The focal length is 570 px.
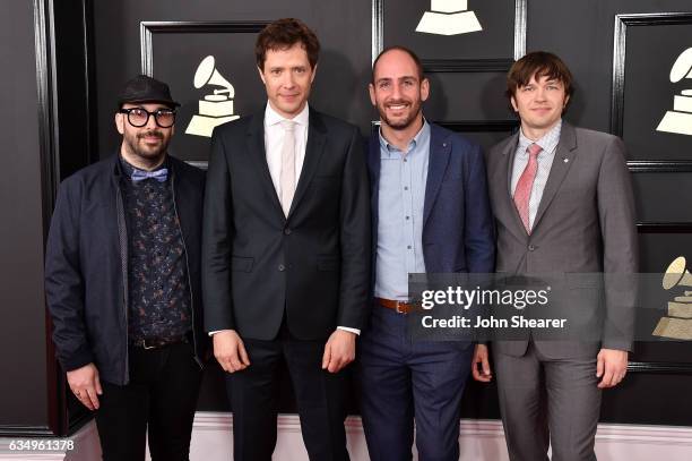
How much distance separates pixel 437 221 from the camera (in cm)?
204

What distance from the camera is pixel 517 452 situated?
6.86ft

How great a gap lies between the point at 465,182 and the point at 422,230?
235 mm

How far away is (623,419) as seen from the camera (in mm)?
2572

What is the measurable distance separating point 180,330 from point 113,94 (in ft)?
4.17

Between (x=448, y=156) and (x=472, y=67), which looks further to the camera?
(x=472, y=67)

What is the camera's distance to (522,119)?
2.10m

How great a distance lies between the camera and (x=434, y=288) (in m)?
2.06

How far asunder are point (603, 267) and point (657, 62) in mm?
1044

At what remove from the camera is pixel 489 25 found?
249cm

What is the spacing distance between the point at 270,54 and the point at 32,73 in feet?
3.34

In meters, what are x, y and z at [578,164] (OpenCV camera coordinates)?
(0.80, -0.23, 1.97)

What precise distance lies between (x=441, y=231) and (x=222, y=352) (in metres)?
0.87

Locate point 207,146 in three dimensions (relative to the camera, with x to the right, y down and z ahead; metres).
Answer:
(-0.63, -0.38, 2.61)

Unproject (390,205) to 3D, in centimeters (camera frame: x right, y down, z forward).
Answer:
(16, -9, 207)

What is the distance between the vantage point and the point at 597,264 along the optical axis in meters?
2.00

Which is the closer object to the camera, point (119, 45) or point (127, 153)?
point (127, 153)

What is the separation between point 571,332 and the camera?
1962 mm

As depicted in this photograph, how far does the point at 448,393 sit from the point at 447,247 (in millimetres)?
527

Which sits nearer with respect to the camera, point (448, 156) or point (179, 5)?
point (448, 156)

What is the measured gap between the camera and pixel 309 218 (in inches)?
75.1
